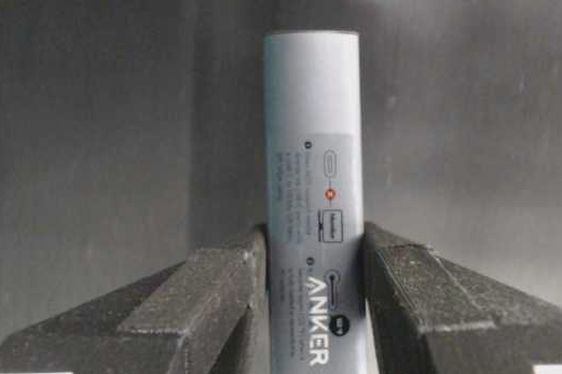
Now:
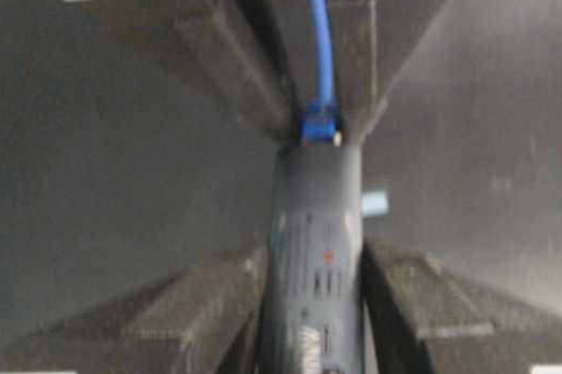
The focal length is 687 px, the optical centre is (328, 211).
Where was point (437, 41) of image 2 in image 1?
out of view
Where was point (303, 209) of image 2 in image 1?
moved
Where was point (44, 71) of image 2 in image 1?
out of view
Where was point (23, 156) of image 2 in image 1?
out of view
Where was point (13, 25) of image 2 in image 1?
out of view
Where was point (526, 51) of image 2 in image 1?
out of view
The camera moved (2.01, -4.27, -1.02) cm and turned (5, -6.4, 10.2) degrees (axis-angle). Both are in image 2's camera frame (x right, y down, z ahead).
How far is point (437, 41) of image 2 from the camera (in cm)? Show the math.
Same point in image 1: out of view, so can't triangulate
Estimated depth: about 26.4 cm
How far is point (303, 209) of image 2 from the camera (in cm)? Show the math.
Same point in image 1: it moved, so can't triangulate
Estimated depth: about 14.8 cm
